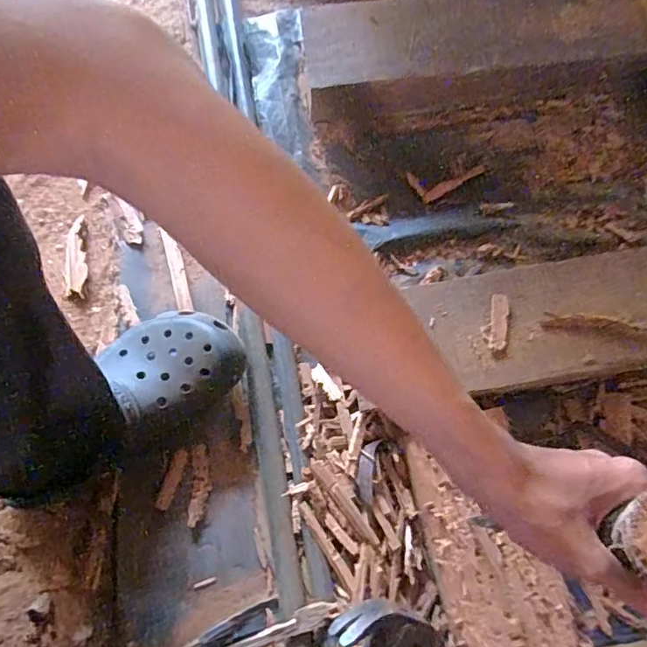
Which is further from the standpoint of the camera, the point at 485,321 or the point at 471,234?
the point at 471,234

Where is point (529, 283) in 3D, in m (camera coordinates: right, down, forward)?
(0.203, -0.039, 0.517)

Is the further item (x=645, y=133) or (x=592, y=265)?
(x=645, y=133)

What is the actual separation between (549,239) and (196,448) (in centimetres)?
45.3

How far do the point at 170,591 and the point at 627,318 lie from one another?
51.7 cm

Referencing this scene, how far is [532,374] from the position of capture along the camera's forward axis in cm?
49.9

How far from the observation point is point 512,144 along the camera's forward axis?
620 millimetres

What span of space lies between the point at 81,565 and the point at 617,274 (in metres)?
0.612

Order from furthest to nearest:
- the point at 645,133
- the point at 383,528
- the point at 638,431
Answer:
the point at 645,133 → the point at 638,431 → the point at 383,528

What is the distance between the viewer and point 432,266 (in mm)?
595

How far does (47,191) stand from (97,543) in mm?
436

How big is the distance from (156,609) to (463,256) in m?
0.489

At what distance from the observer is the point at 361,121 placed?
622mm

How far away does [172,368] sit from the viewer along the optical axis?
51.1 centimetres

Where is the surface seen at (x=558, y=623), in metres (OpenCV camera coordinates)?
(0.203, 0.261, 0.455)

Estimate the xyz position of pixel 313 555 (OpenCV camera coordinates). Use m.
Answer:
(-0.010, 0.226, 0.506)

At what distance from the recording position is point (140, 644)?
49.3 centimetres

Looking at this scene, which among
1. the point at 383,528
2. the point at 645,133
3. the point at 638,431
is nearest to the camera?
the point at 383,528

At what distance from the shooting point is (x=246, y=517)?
52.6 cm

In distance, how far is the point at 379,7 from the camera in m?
0.605

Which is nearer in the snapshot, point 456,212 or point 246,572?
point 246,572

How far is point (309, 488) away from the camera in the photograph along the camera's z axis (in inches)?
19.68

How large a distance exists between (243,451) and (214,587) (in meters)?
0.132
